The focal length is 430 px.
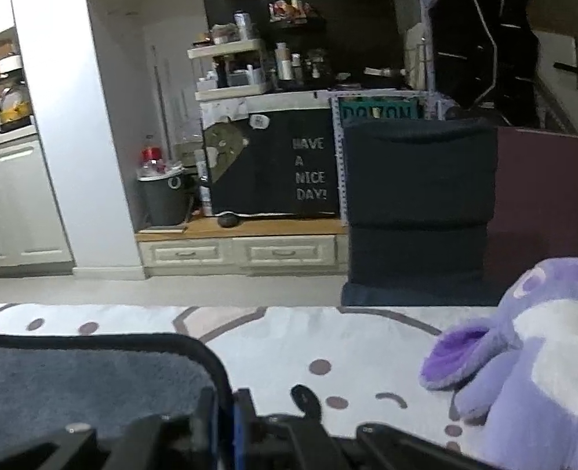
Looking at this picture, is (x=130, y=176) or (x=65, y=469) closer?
(x=65, y=469)

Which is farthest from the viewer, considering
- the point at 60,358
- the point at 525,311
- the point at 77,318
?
the point at 77,318

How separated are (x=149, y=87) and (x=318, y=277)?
1.389 metres

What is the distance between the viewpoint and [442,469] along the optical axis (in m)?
0.068

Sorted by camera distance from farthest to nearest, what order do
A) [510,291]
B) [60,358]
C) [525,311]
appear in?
[510,291] > [525,311] > [60,358]

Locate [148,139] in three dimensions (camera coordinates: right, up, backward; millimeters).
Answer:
(-751, 539, -2240)

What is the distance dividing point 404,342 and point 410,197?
0.671 m

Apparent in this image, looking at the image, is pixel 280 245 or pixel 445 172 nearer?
pixel 445 172

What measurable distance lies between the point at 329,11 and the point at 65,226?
1.796 m

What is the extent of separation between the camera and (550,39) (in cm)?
147.0

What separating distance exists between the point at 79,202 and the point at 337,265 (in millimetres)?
1356

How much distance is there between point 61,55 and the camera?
5.754 feet

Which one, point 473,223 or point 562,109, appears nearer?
point 473,223

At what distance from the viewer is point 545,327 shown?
27.8 centimetres

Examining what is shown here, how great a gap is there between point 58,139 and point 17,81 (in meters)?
0.621

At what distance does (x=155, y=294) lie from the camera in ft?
6.648

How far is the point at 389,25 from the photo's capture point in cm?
197.9

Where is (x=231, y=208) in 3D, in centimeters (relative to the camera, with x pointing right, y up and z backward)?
(-28.1, 13.1, -210.3)

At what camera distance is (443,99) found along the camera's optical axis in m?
1.651

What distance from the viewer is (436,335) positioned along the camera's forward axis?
39.0 cm

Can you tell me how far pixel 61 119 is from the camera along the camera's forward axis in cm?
189.1

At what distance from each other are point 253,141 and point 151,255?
784mm

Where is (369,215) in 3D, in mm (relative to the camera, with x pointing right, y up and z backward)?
(193, 49, -1026)
